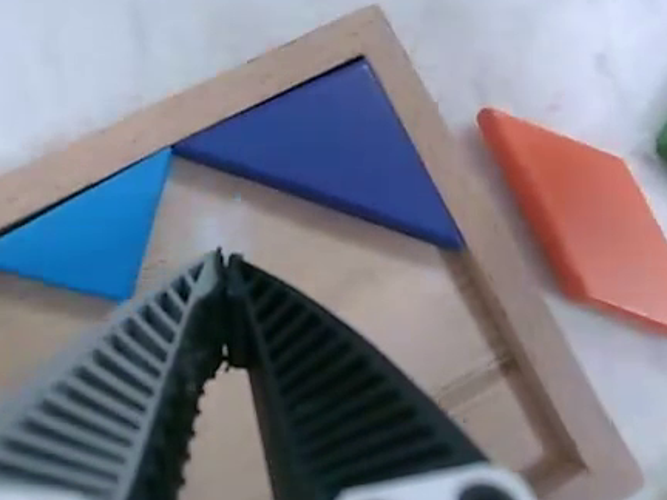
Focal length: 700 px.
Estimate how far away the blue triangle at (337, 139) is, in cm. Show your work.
Physical span ~ 3.3 cm
Edges: (316, 201), (365, 60)
Apparent span = sqrt((365 - 316)**2 + (201 - 60)**2) = 149 px
Depth = focal length * physical span / apparent span = 700 * 3.3 / 149 = 15.5 cm
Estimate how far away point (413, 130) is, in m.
0.152
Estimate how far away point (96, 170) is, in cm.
14.5
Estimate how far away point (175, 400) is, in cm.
9.5
